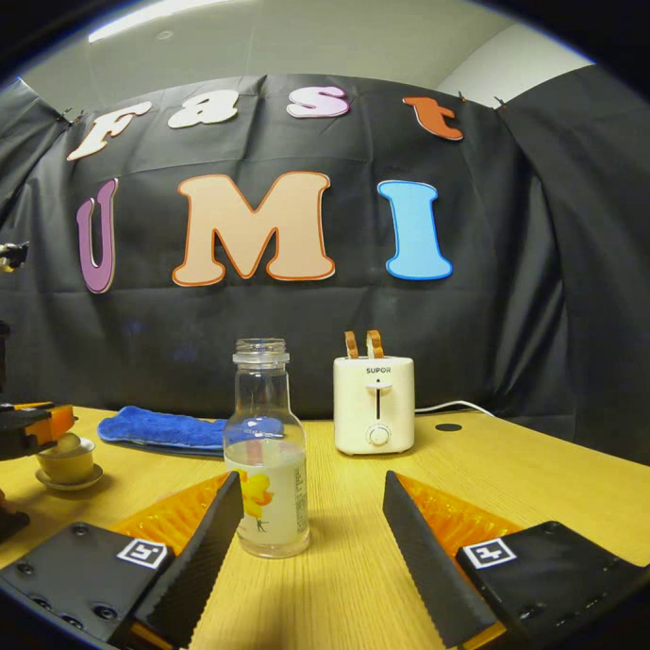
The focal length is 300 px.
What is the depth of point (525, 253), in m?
0.68
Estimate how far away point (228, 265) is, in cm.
66.5
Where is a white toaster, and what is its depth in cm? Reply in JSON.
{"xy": [374, 380], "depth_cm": 45.3}
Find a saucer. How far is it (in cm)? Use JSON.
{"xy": [96, 470], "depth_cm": 28.6}
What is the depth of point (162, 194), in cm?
64.6
